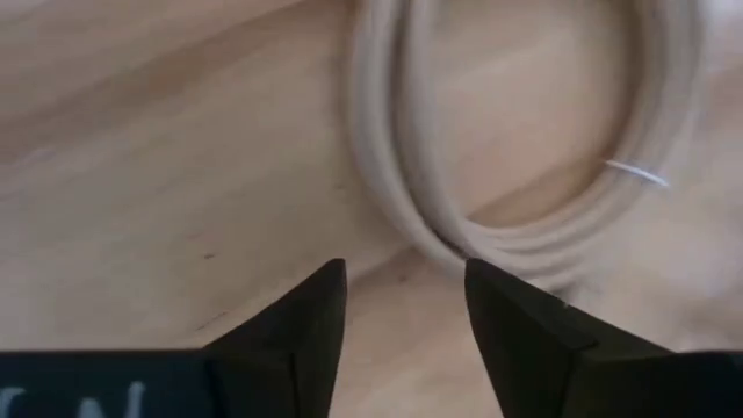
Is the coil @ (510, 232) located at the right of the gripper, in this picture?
Yes.
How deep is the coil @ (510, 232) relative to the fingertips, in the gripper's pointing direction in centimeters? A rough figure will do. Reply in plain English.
I'd say 3cm.
